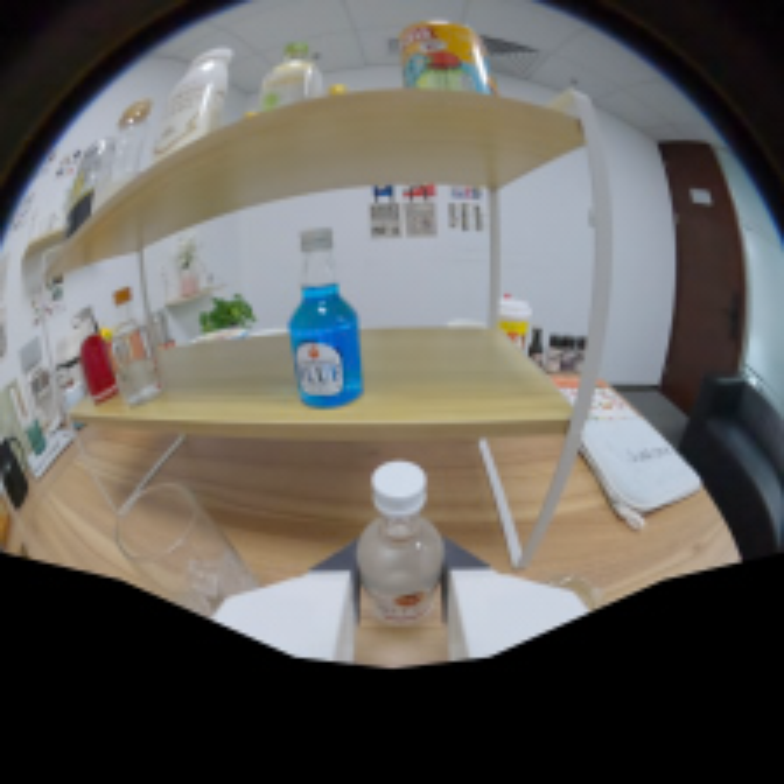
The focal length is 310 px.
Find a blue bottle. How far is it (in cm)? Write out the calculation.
Position in the image: (323, 330)
Edge pixels: (293, 320), (356, 316)
Size in pixels = √((356 - 293)² + (320 - 316)²) = 63 px
Real size ≈ 3.4 cm
Depth = focal length × real size / size in pixels = 310 × 3.4 / 63 = 16.7 cm
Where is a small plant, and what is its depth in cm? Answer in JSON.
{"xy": [225, 313], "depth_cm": 126.5}
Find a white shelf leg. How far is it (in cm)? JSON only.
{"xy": [603, 197], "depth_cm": 9.2}
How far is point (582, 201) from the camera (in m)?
1.496
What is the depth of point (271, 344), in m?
0.303
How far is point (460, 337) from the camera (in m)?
0.292
